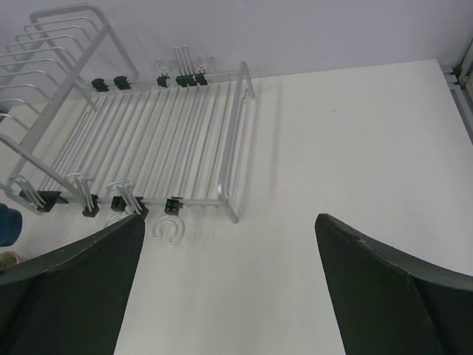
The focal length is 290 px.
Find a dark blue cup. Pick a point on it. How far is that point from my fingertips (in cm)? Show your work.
Where the fingertips would meet: at (229, 219), depth ≈ 14.9 cm
Dark blue cup: at (10, 217), depth ≈ 38.1 cm
Forward = object depth - fingertip depth = 38.1 - 14.9 = 23.2 cm
Right of the fingertips ≈ -29.7 cm
Down from the fingertips ≈ 3.0 cm
Distance = sqrt(forward^2 + right^2 + down^2) = sqrt(23.2^2 + (-29.7)^2 + 3.0^2) = 37.8 cm
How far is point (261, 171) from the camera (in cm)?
52.2
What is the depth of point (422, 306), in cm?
6.5
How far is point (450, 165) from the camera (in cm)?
44.9
